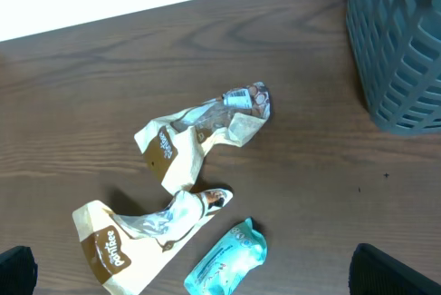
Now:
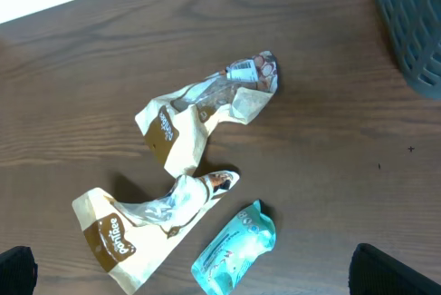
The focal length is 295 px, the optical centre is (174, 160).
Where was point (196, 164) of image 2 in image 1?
[192, 182]
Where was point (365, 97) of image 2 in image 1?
[346, 128]
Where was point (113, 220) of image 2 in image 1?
[110, 232]
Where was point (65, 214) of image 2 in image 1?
[60, 226]
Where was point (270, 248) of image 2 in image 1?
[261, 262]
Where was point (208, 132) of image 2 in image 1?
[205, 152]
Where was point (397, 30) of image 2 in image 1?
[373, 71]
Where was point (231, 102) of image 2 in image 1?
[227, 125]
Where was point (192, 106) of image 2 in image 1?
[191, 128]
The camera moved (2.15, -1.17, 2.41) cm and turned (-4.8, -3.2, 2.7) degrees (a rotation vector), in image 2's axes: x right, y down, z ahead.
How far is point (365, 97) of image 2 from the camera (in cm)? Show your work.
Same point in image 1: (346, 128)
Lens distortion: small
With the camera's turn undone = (346, 128) rotated by (4.8, 3.2, -2.7) degrees = (369, 92)
Parallax in y = 92 - 97 = -5 px, too small to triangulate
Depth by eye ~ 36.7 cm
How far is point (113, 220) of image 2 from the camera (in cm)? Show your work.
Same point in image 1: (110, 232)
Lens distortion: small
With the camera's turn undone = (110, 232) rotated by (4.8, 3.2, -2.7) degrees = (131, 208)
Parallax in x = 131 - 113 = 18 px
Pixels from centre = 131 - 174 = -43 px
Depth = (focal length * move right - pixels from centre * move ahead) / parallax = (295 * 2.15 - (-43) * 2.41) / 18 = (634.25 - (-103.63)) / 18 = 737.88 / 18 = 41.0 cm
